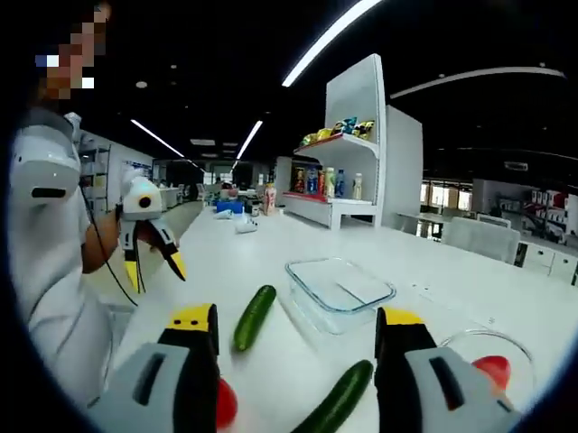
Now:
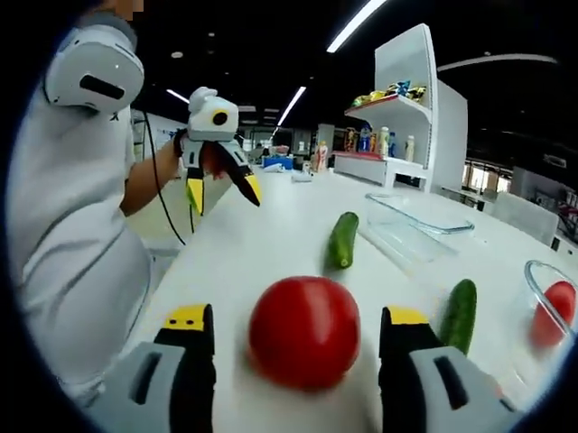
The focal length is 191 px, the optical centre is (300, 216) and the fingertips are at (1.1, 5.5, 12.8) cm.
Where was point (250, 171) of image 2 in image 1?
[176, 248]
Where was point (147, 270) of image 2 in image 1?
[109, 328]
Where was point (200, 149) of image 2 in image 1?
[134, 229]
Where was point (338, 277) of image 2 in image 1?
[243, 355]
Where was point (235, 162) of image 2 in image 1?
[163, 240]
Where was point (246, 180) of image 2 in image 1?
[171, 259]
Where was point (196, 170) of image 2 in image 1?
[131, 251]
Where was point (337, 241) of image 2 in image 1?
[239, 325]
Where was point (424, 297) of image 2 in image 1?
[320, 376]
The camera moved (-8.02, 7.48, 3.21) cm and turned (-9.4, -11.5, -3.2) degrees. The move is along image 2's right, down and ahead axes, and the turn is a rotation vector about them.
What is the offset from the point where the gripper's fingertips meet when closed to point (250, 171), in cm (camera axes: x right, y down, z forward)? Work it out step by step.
Same point in image 1: (176, 248)
Lens distortion: too large to triangulate
Depth: about 28.4 cm
Right of the camera: about -7.7 cm
Down from the camera: about -7.0 cm
Offset = (right, down, depth) - fingertips = (-7.7, -7.0, 28.4) - (1.1, 5.5, 12.8) = (-8.8, -12.5, 15.6) cm
Is that point where the fingertips would close? no
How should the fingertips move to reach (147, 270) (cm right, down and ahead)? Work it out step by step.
Same point in image 1: (109, 328)
Lens distortion: too large to triangulate
Depth: about 20.1 cm
Right of the camera: about -21.9 cm
Down from the camera: about 7.7 cm
Offset = (right, down, depth) - fingertips = (-21.9, 7.7, 20.1) - (1.1, 5.5, 12.8) = (-23.0, 2.2, 7.3) cm
Is that point where the fingertips would close? no
